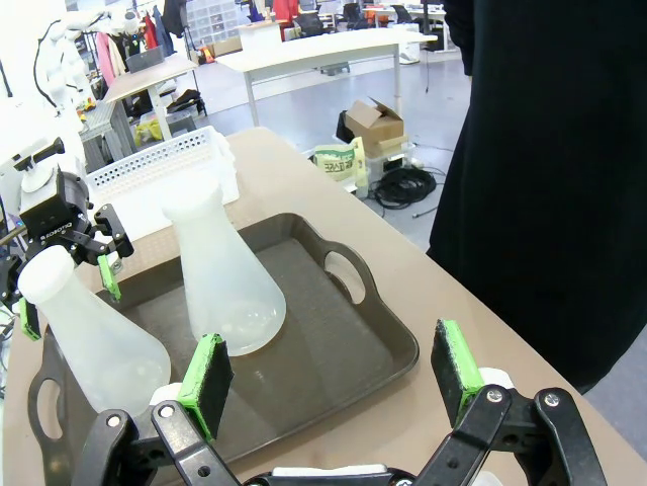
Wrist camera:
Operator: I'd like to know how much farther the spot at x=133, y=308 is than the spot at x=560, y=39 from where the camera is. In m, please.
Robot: Around 0.188 meters.
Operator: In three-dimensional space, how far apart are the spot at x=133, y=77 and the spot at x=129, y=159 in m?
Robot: Around 2.121 meters.
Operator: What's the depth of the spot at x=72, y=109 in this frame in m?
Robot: Around 1.691 meters.
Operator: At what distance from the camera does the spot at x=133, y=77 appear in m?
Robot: Around 2.183 meters.
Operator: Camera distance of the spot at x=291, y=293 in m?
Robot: Around 0.414 meters.
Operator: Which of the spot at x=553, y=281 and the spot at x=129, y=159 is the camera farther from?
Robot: The spot at x=129, y=159.
